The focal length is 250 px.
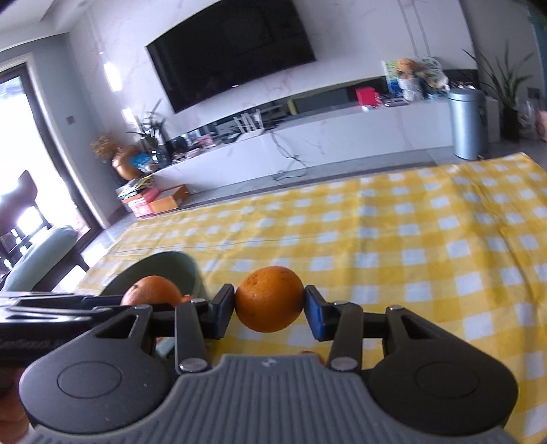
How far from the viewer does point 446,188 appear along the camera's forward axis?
357 millimetres

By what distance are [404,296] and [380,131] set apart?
1.478m

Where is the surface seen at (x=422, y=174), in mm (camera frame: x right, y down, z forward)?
(299, -109, 429)

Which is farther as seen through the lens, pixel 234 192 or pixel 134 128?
pixel 134 128

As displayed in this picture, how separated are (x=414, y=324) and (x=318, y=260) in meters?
0.277

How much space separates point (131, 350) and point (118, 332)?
0.020 meters

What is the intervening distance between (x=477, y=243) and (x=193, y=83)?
202.6 centimetres

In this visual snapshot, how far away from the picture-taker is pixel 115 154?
7.252ft

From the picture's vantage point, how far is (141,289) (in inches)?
5.95

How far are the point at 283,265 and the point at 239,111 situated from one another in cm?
179.1

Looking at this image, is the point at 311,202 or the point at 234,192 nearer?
the point at 311,202

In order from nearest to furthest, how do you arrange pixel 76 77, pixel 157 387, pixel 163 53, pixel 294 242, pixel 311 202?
pixel 157 387 → pixel 294 242 → pixel 311 202 → pixel 163 53 → pixel 76 77

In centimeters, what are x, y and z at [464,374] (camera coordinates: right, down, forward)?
(4.9, 3.6, 4.2)

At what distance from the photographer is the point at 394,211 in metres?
0.374

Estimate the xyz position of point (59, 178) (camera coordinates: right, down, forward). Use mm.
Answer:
(-2289, -565, 2055)

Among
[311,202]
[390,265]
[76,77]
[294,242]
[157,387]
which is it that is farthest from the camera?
[76,77]

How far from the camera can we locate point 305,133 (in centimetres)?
158.4

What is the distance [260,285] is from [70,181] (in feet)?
9.913

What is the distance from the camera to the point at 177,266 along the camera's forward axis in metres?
0.345

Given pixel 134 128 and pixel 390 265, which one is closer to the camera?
pixel 390 265

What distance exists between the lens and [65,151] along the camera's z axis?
76.99 inches

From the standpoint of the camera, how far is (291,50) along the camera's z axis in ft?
4.558

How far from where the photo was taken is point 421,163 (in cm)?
127.8
